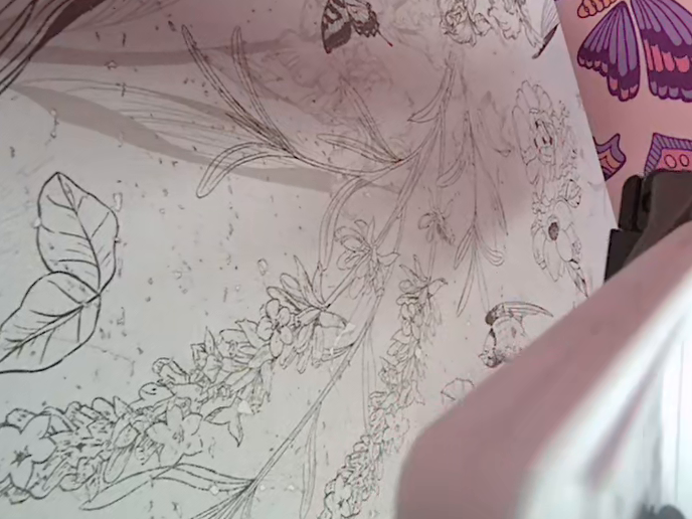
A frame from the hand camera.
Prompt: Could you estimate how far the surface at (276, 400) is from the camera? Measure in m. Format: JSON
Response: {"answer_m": 0.336}

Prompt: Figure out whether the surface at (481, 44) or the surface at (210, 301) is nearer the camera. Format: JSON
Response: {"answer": "surface at (210, 301)"}

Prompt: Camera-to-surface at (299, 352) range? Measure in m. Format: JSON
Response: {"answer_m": 0.349}

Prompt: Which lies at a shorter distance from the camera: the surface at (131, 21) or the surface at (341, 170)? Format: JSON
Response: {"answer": "surface at (131, 21)"}

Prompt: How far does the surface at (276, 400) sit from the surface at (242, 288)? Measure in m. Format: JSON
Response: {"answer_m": 0.050}

